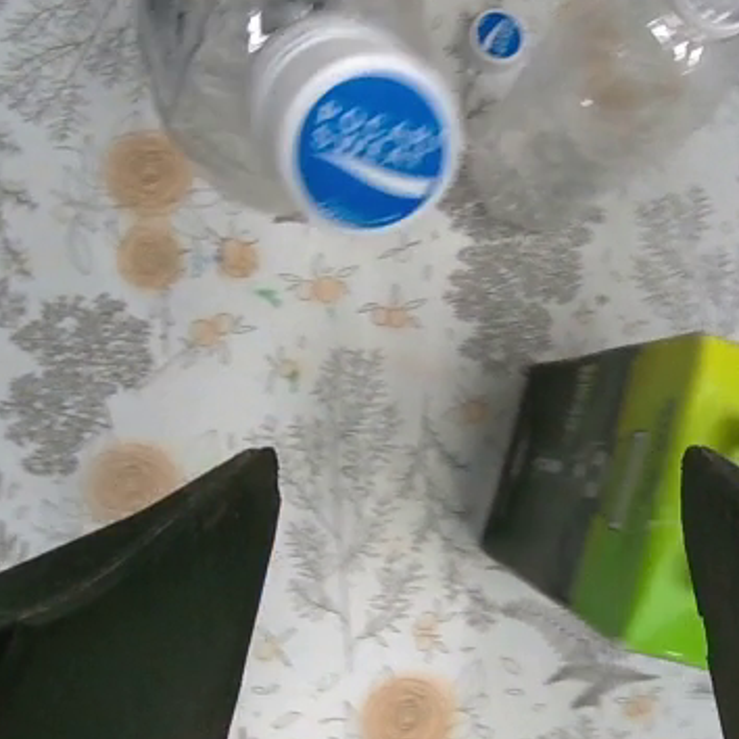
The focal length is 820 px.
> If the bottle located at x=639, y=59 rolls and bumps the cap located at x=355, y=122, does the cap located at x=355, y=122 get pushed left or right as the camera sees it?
Left
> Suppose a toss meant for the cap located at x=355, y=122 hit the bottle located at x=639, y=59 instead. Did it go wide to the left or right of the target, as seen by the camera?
Right
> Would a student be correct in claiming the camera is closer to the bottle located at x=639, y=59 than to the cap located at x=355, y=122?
No
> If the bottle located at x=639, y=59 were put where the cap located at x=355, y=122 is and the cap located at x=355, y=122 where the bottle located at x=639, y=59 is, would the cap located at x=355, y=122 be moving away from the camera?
Yes
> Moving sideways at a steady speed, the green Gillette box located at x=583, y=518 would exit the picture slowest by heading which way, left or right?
Left
